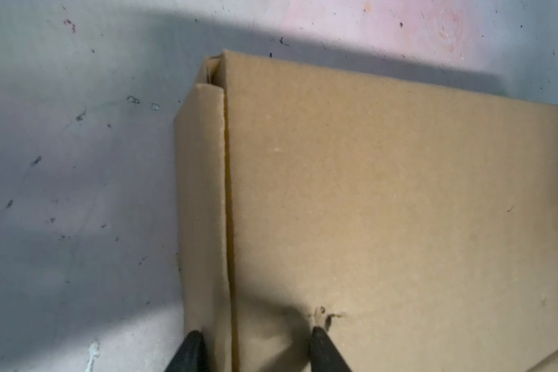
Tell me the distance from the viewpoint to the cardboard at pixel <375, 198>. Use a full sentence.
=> The distance between the camera and the cardboard at pixel <375, 198> comes out to 11 centimetres.
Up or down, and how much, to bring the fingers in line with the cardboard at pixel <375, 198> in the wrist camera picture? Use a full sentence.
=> Aligning the fingers with the cardboard at pixel <375, 198>, as seen in the wrist camera, takes a vertical move of 3 centimetres up.
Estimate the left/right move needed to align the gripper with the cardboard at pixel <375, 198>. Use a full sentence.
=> Measured sideways from the fingers, the position of the cardboard at pixel <375, 198> is 5 centimetres right.
